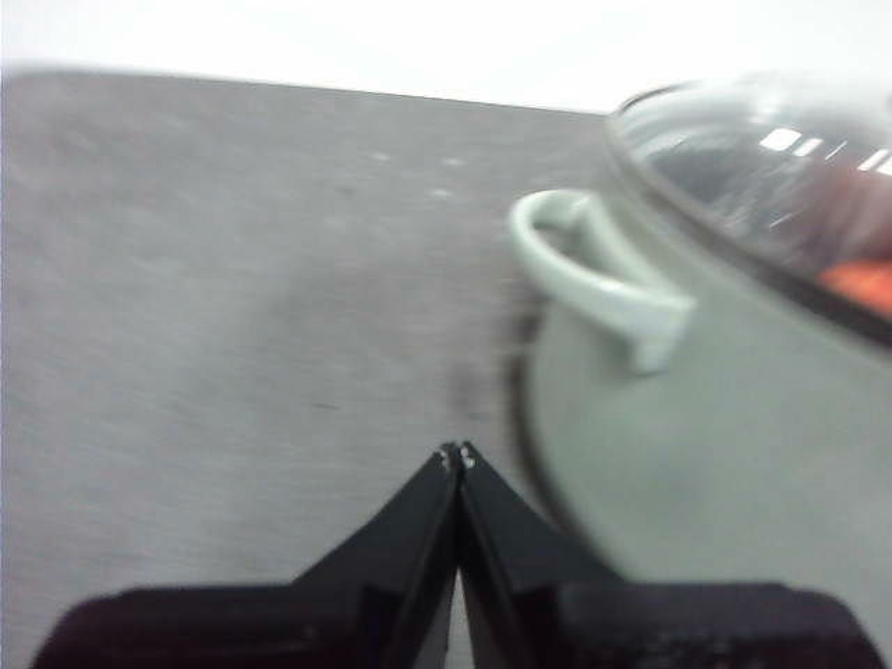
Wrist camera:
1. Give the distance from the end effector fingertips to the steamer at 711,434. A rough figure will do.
Around 9 centimetres.
